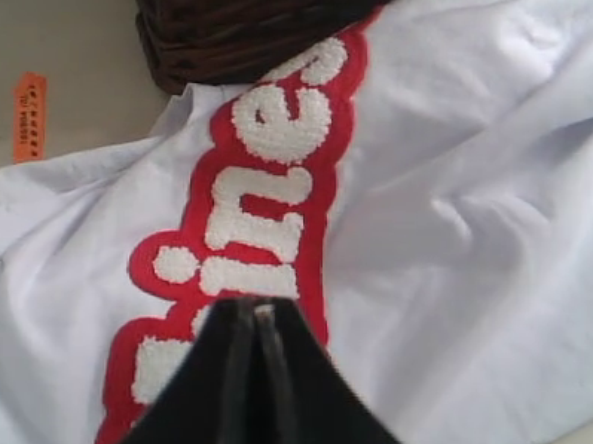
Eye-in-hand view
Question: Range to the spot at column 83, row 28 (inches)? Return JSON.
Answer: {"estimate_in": 18}

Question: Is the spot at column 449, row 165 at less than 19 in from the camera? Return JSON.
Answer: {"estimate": true}

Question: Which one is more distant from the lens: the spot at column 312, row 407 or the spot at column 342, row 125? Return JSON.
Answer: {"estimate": "spot at column 342, row 125"}

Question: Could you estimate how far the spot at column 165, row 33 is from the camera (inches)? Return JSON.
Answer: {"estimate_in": 15}

